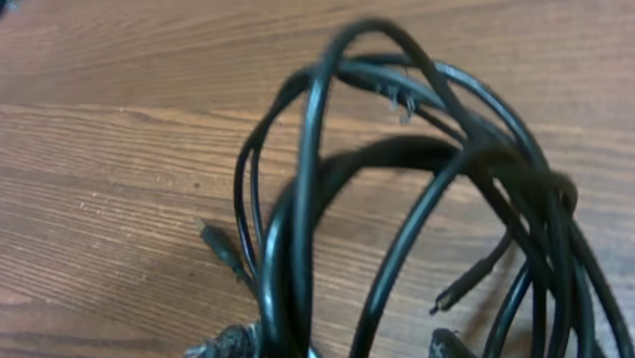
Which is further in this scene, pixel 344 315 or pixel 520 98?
pixel 520 98

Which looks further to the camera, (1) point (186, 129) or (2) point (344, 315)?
(1) point (186, 129)

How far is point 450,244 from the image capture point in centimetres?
23.6

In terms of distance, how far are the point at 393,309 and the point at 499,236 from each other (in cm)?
6.2

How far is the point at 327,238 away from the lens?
10.38 inches

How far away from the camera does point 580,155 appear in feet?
0.78

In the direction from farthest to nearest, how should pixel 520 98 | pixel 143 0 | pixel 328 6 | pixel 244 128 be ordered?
pixel 143 0 → pixel 328 6 → pixel 244 128 → pixel 520 98

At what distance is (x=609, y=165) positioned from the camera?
0.23 meters

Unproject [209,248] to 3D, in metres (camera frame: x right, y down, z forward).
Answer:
(-0.063, 0.041, 0.289)

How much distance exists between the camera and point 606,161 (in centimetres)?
23.1

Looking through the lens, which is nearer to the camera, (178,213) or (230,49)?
(178,213)

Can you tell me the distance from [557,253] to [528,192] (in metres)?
0.02

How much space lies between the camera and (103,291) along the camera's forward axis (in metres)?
0.30

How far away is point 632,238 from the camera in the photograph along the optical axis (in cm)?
20.5

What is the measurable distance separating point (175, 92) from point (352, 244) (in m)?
0.22

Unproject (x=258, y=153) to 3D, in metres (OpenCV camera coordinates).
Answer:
(-0.037, -0.016, 0.311)

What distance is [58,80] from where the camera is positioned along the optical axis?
1.594 feet

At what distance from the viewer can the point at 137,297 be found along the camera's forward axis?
287 millimetres

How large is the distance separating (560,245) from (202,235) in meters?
0.21

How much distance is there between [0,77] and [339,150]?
0.44 m

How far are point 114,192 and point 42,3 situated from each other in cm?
41.9

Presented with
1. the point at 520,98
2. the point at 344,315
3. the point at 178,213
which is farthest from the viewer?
the point at 178,213

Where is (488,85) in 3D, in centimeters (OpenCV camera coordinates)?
(10.5, -5.7, 28.7)
